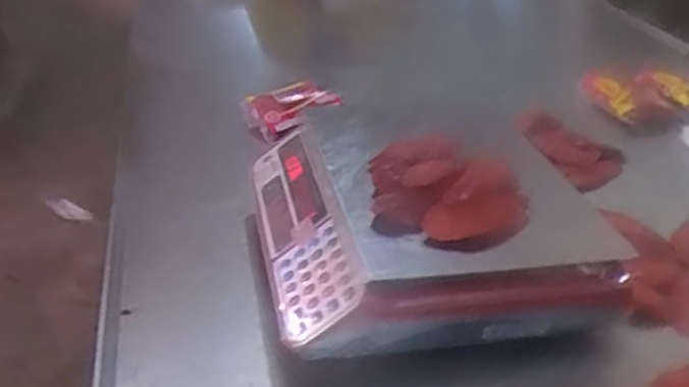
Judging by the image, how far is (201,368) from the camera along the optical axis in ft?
2.173

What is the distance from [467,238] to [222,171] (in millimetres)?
678

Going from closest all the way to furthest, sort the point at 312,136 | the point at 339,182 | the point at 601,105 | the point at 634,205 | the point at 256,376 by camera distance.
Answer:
the point at 256,376 → the point at 339,182 → the point at 312,136 → the point at 634,205 → the point at 601,105

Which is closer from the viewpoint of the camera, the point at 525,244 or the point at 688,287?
the point at 525,244

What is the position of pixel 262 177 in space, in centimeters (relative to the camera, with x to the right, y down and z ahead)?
(-10.1, -2.0, 86.9)

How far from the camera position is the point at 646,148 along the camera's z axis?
1051 millimetres

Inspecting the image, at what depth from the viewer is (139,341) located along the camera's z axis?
698mm

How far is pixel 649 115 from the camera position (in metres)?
1.185

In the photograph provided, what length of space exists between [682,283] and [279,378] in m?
0.442

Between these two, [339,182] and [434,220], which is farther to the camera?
[339,182]

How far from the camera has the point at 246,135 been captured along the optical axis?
1161 mm

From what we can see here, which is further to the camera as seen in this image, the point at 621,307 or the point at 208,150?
the point at 208,150

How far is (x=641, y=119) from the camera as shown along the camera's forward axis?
3.880ft

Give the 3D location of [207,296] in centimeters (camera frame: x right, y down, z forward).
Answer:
(-14.8, 11.2, 75.8)

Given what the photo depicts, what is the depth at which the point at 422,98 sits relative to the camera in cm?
146.1

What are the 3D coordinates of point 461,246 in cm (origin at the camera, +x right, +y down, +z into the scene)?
(10.6, 4.9, 64.0)

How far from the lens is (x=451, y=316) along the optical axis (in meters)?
0.633

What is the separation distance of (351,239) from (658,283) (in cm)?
34.9

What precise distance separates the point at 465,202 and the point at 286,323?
7.89 inches

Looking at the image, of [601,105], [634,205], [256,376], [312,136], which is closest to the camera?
[256,376]

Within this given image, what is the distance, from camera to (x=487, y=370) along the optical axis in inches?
25.63

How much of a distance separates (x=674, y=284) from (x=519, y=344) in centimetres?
22.2

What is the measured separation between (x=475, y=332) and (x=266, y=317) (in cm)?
20.7
